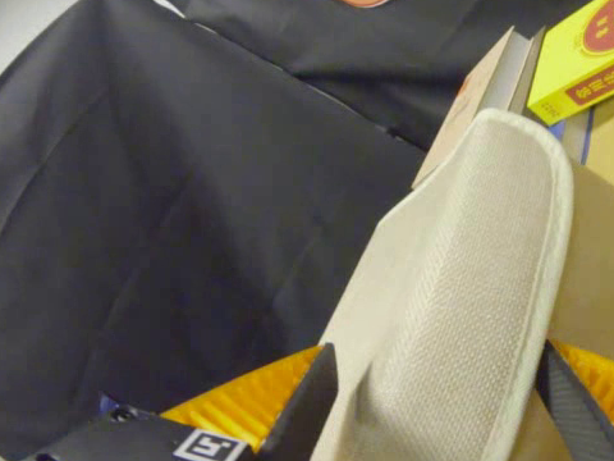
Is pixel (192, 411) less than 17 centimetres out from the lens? yes
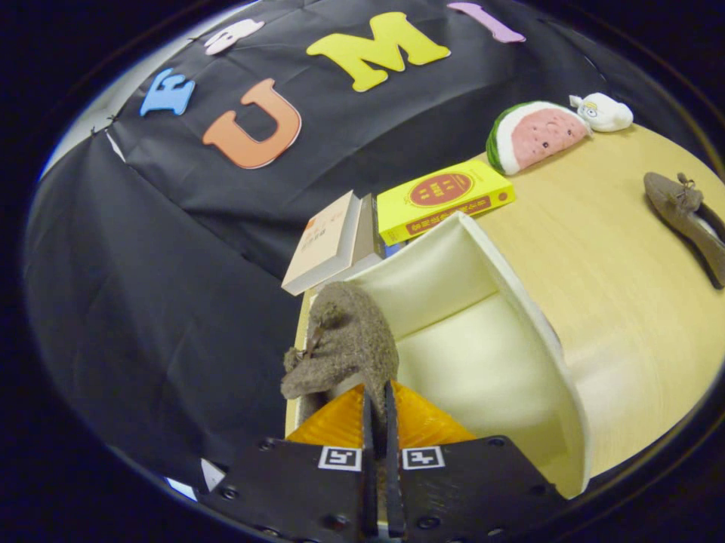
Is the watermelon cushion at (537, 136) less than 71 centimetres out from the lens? yes
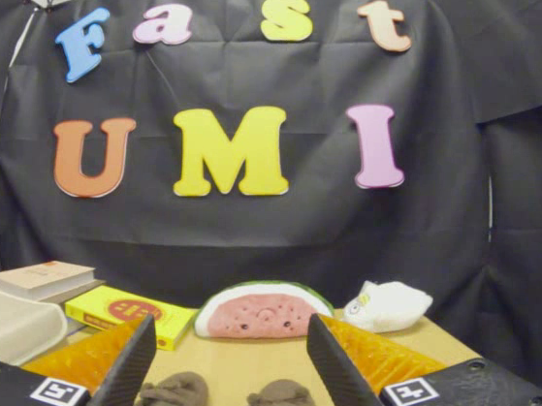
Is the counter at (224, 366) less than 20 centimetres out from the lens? no
